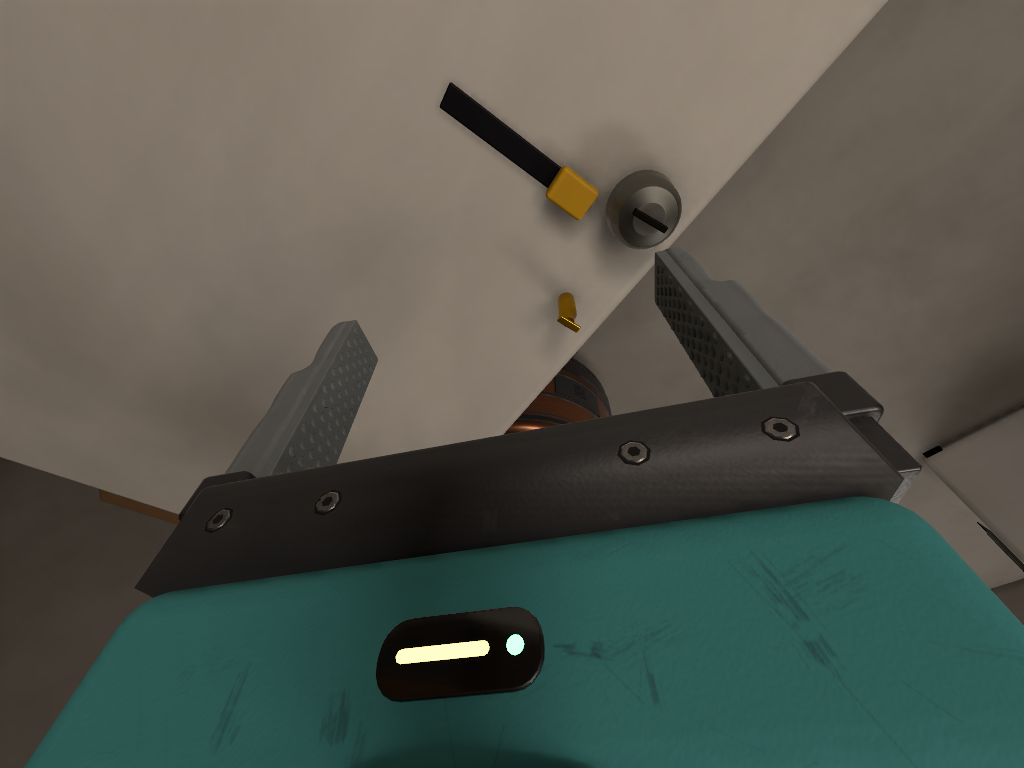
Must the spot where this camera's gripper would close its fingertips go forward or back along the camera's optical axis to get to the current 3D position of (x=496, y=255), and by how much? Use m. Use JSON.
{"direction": "forward", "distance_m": 0.207}

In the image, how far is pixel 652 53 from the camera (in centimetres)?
26.6

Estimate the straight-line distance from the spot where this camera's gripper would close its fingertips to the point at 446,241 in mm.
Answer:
231

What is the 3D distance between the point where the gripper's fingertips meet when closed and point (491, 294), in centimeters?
23.8

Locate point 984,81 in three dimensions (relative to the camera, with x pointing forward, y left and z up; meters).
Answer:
(0.871, -1.040, 0.666)

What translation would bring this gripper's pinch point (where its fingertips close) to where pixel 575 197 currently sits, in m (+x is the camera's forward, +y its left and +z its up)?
(0.157, -0.052, 0.117)

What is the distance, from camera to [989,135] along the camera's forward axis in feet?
3.050

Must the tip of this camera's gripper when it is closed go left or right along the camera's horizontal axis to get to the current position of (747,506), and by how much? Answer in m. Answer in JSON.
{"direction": "right", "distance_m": 0.033}

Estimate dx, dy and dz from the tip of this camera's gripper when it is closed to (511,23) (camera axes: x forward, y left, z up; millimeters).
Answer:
(111, -3, 210)

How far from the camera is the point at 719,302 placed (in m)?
0.104

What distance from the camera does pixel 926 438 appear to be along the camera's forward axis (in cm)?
151.5

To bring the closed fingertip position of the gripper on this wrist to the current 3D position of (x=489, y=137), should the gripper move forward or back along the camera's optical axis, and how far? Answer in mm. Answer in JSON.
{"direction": "forward", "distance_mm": 149}

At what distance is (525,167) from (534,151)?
0.042 feet

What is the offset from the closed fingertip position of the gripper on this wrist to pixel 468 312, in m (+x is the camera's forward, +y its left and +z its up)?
(0.244, 0.040, 0.043)

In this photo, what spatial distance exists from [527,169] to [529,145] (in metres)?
0.016

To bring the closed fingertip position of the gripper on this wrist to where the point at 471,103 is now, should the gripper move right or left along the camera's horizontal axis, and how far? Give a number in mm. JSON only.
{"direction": "left", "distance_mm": 26}

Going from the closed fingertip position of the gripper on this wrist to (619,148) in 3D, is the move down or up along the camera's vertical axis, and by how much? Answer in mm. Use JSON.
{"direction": "up", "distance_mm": 151}

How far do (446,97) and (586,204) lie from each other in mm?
127

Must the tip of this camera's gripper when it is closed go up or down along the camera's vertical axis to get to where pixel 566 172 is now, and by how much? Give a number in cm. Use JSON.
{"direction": "up", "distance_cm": 13.1}

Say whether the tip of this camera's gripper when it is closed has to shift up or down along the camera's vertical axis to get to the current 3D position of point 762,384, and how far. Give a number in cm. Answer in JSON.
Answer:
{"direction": "down", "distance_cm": 2.8}
